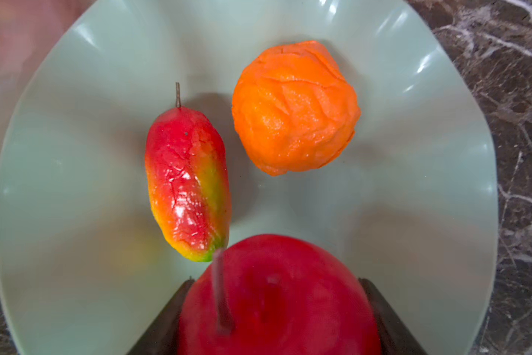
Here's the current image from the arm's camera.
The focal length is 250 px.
which way does the green dish seen at (74, 150) move in the image to get to the red apple, up or down?
Down
Imagine someone sliding the green dish seen at (74, 150) over to the red apple. Right or left, in the image?
Right
Moving the green dish seen at (74, 150) so it sits at the red apple: farther from the camera, or closer to the camera?
Closer
